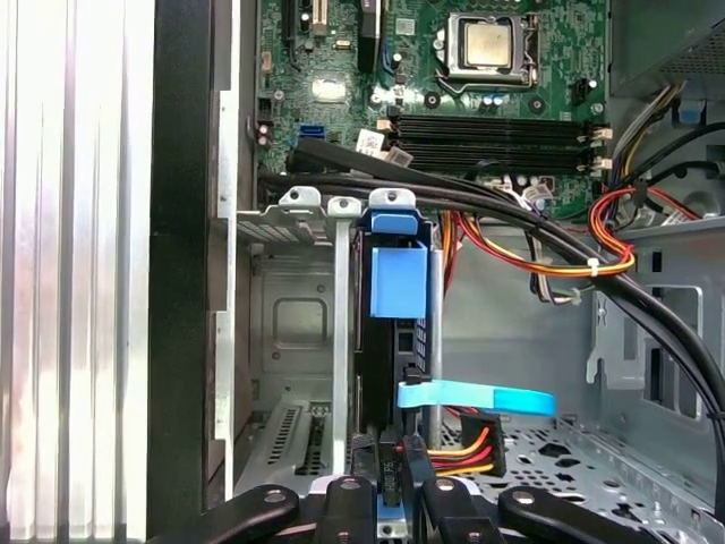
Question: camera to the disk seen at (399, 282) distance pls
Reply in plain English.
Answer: Approximately 167 mm.

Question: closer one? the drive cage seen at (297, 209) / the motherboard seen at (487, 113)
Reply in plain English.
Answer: It looks like the drive cage is nearer.

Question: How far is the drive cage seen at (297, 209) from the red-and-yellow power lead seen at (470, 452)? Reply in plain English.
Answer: It comes to 112 mm.

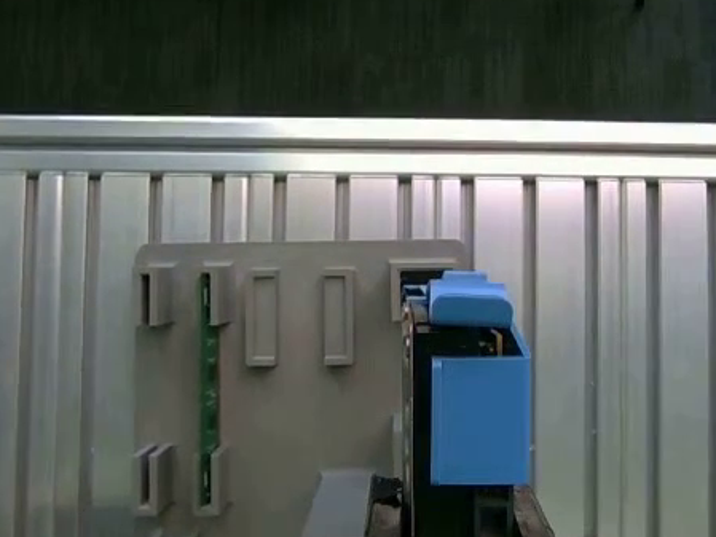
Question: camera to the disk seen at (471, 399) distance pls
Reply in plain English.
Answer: Approximately 121 mm.

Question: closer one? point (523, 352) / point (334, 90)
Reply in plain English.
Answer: It looks like point (523, 352) is nearer.

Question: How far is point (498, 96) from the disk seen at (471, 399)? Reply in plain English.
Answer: It comes to 1148 mm.

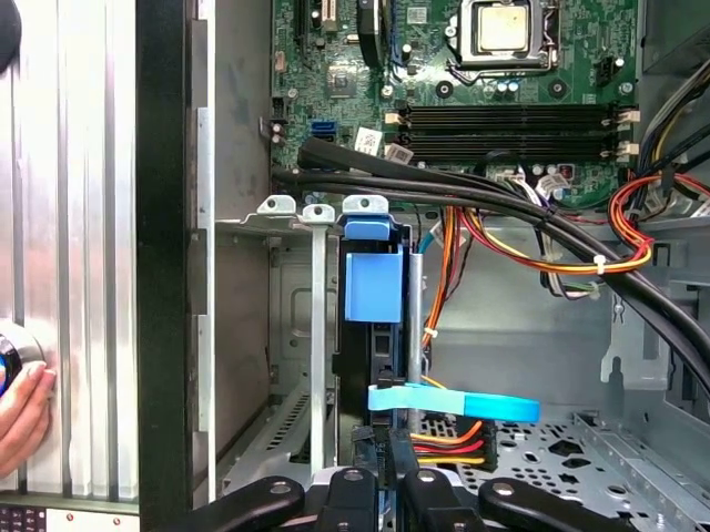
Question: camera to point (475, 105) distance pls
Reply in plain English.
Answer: Approximately 294 mm.

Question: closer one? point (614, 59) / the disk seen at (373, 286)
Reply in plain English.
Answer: It looks like the disk seen at (373, 286) is nearer.

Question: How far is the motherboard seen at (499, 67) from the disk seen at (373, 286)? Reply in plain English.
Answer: It comes to 212 mm.

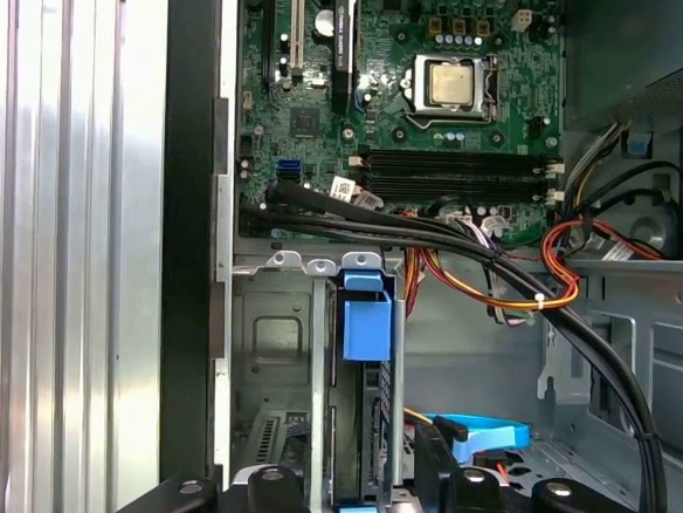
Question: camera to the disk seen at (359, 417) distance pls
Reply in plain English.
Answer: Approximately 209 mm.

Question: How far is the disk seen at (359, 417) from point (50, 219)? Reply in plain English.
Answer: It comes to 286 mm.

